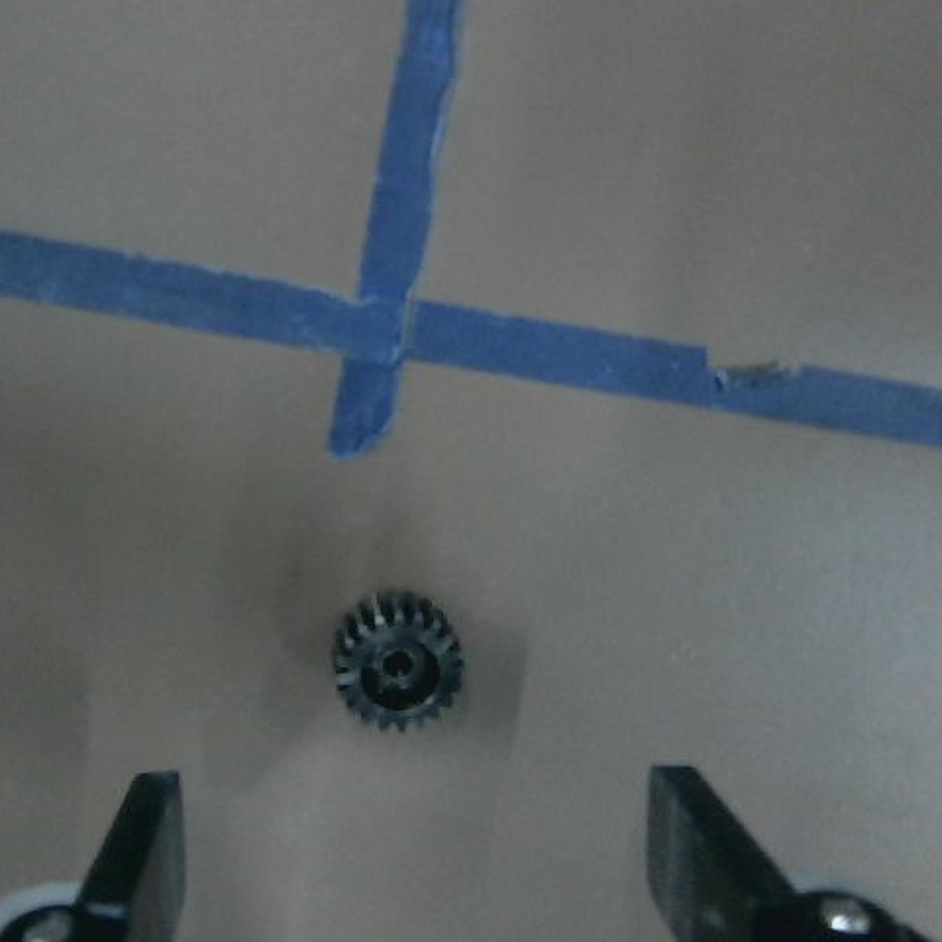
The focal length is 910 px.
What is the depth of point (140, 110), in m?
0.139
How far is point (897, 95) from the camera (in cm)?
14.3
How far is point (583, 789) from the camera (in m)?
0.169
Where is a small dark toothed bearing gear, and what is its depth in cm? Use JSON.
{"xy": [399, 652], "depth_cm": 15.3}
